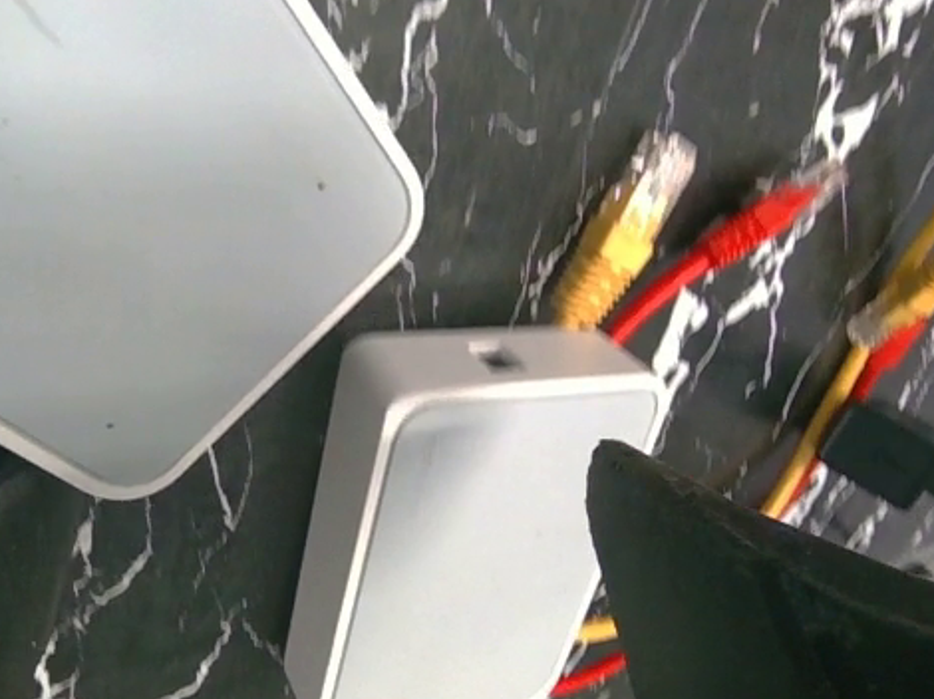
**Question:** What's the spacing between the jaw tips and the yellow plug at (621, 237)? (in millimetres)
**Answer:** 84 mm

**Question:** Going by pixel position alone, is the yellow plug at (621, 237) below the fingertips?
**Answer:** no

